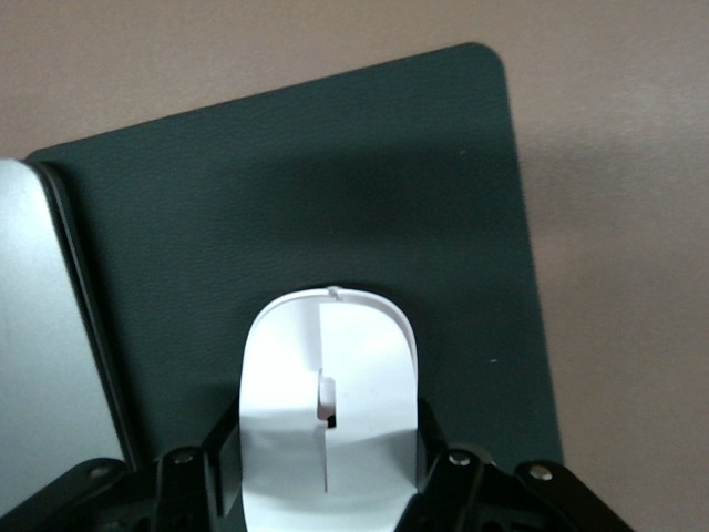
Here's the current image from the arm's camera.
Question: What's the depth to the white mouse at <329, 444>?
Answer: Estimated at 12.6 centimeters.

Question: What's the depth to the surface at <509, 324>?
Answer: Estimated at 15.5 centimeters.

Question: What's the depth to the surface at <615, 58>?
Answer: Estimated at 14.0 centimeters.

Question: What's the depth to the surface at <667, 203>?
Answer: Estimated at 14.9 centimeters.

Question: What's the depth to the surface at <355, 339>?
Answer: Estimated at 12.6 centimeters.

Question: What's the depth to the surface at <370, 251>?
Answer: Estimated at 14.9 centimeters.

